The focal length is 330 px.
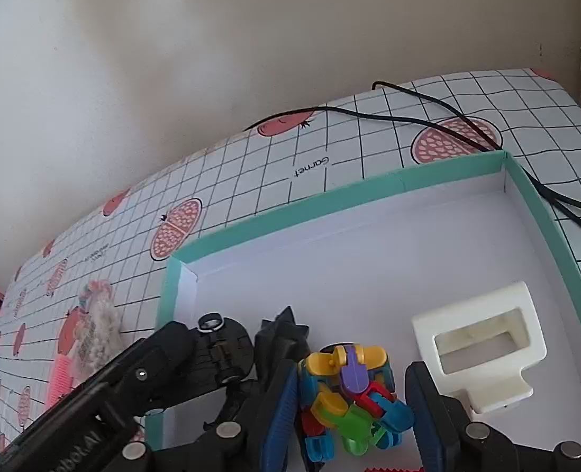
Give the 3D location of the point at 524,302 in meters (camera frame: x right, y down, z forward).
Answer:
(0.097, 0.025, 0.109)

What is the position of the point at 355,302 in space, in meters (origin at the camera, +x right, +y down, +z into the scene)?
(0.037, 0.038, 0.182)

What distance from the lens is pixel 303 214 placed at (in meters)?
0.21

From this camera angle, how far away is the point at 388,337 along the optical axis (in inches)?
6.31

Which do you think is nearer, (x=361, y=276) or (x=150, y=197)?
(x=361, y=276)

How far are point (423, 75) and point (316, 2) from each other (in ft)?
0.47

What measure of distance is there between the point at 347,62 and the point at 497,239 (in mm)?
266

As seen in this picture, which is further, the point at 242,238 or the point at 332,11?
the point at 332,11

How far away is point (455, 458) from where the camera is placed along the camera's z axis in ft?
0.19

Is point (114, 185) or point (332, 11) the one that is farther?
point (114, 185)

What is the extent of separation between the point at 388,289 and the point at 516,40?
0.31m

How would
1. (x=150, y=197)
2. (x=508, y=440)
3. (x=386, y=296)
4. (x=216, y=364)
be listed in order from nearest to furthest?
(x=508, y=440)
(x=216, y=364)
(x=386, y=296)
(x=150, y=197)

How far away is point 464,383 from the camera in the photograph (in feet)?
0.36

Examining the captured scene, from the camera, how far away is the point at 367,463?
12.5 centimetres

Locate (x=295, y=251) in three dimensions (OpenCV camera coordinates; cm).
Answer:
(0.3, 1.1, 22.3)

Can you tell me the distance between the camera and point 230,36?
0.33m

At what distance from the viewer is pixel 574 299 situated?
11.1 centimetres

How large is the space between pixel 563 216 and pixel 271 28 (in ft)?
1.11

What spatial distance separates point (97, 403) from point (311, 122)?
30.0cm

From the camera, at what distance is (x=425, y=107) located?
0.860 ft

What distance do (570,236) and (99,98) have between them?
0.58 metres

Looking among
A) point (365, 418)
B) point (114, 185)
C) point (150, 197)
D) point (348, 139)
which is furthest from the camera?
point (114, 185)

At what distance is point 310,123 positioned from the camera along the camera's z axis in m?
0.32
